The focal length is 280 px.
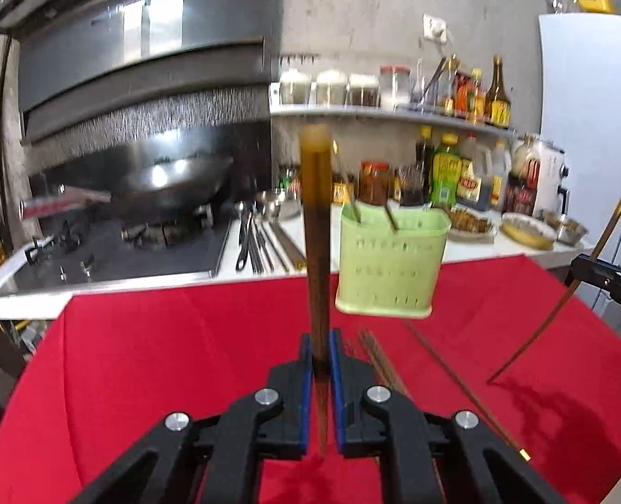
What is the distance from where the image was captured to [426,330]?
34.9 cm

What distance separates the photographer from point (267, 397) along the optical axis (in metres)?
0.069

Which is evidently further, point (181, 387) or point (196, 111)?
point (196, 111)

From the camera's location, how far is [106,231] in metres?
0.677

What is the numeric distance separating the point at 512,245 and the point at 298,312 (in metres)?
0.585

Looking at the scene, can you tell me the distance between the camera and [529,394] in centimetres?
23.0

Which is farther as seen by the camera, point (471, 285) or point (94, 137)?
point (94, 137)

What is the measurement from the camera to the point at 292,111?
2.051 ft

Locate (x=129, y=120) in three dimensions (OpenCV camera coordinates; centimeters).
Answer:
(-54.1, -40.5, 66.4)

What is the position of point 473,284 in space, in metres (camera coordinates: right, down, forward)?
(0.286, 0.052, 0.441)

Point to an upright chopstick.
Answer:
[316,248]

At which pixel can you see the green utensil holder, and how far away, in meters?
[390,266], 0.349 meters

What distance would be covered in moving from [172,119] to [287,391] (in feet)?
2.784

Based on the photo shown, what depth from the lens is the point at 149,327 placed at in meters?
0.352

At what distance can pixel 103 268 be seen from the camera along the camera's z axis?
49.3cm

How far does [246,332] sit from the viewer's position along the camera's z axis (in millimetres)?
352

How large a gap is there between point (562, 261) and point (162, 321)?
99.3 cm

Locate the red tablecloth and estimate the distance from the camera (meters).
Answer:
[179, 354], 0.311 meters

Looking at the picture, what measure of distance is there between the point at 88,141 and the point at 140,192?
1.709ft

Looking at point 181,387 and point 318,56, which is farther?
point 318,56
